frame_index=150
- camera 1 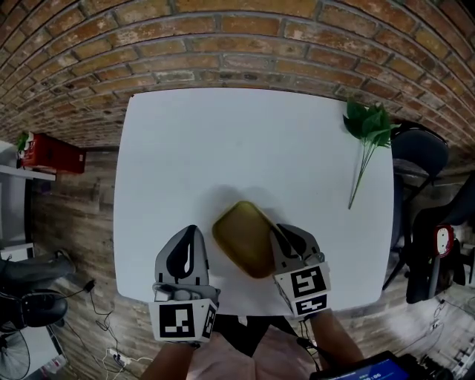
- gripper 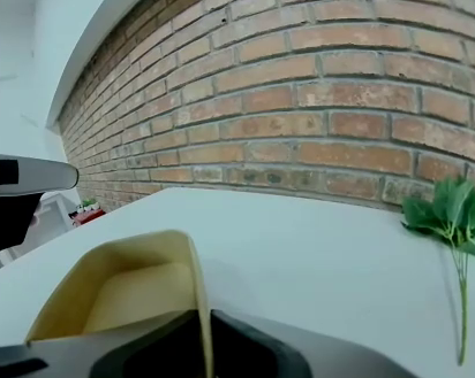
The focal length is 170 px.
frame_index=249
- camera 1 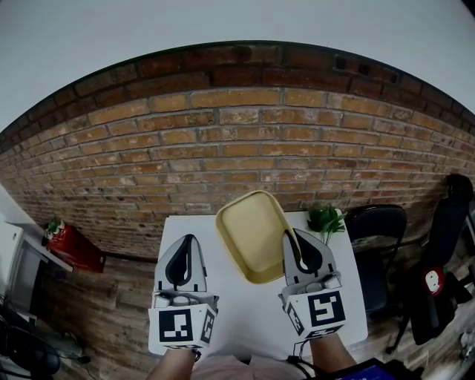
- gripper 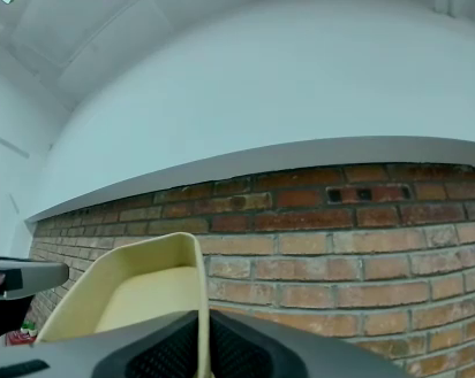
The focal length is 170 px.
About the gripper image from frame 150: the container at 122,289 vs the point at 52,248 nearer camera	The container at 122,289.
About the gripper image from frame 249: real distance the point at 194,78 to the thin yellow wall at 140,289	724mm.
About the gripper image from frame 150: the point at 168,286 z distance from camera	134mm.
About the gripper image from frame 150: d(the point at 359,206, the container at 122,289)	420mm.
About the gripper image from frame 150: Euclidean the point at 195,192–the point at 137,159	362mm.
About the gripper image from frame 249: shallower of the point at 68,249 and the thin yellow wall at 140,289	The thin yellow wall at 140,289.
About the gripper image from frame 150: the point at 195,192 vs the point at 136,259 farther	The point at 195,192.
